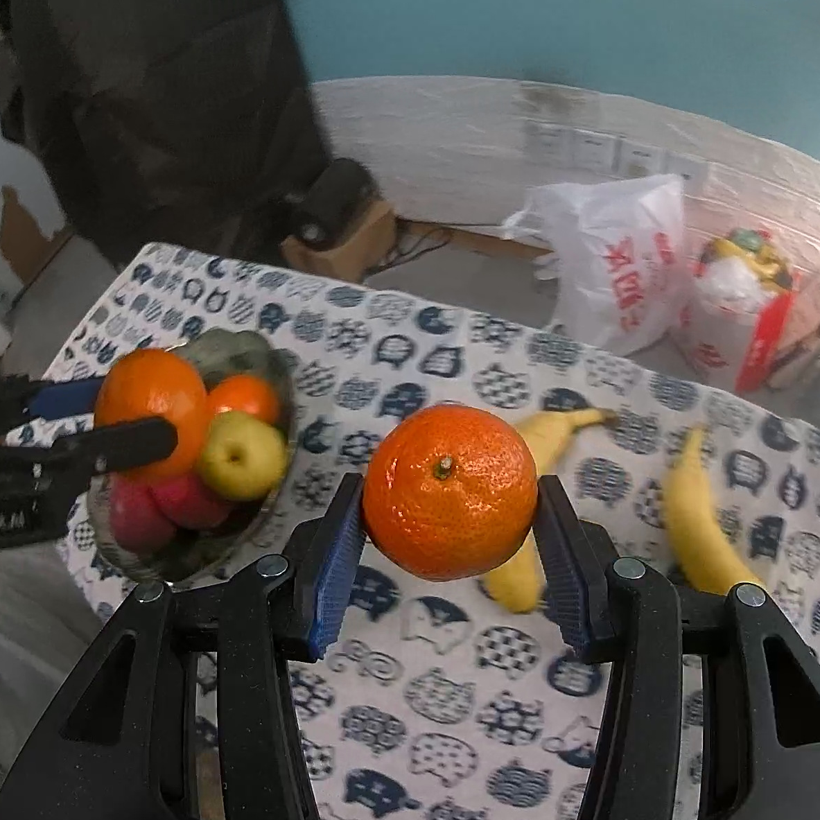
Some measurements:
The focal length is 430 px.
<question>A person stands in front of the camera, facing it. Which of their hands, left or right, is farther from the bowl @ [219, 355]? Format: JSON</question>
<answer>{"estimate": "left"}</answer>
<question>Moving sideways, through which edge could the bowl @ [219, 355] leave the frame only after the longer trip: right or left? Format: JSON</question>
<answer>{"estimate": "right"}</answer>
